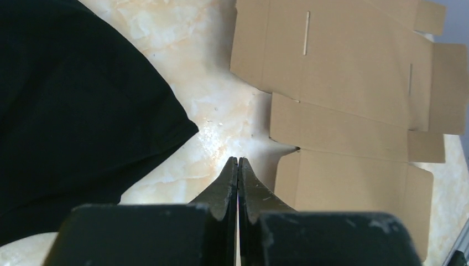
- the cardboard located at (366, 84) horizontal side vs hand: right
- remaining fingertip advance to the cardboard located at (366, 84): 212 mm
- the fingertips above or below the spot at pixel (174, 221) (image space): above
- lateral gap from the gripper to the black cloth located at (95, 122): left 112 mm
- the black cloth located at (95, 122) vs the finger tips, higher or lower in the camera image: higher
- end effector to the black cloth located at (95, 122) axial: 45 mm
